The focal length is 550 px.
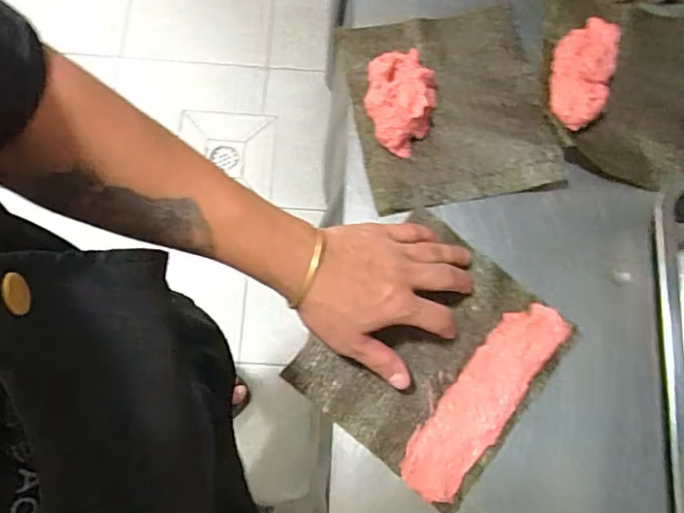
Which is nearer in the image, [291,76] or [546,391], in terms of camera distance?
[546,391]

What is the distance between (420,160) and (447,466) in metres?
0.282

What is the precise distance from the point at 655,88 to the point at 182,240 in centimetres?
49.9

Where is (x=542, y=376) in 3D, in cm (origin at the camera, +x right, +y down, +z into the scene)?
(17.7, 10.7, 49.2)

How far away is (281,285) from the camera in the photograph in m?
0.412

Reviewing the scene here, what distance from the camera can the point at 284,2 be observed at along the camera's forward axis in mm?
1556

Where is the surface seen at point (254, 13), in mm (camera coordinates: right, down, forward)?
(-251, -695, 1577)

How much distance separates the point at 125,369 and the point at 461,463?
31.7 cm

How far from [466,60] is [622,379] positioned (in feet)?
1.118

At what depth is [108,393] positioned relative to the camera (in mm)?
239

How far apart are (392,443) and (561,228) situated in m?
0.260

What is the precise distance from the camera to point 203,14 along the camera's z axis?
5.212ft

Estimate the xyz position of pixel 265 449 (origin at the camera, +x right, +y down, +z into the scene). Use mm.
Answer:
(-177, 445, 1235)

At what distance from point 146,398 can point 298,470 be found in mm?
1058

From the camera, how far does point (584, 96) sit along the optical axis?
1.793 ft

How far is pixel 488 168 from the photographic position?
539 mm

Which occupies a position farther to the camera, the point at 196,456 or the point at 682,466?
the point at 682,466

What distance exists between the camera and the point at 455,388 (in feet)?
1.572

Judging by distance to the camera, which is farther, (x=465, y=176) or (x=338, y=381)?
(x=465, y=176)

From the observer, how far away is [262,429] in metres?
1.234

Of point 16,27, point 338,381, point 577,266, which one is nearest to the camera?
point 16,27

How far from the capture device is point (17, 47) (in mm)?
297

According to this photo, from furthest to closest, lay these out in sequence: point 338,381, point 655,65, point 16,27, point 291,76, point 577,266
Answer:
point 291,76 → point 655,65 → point 577,266 → point 338,381 → point 16,27
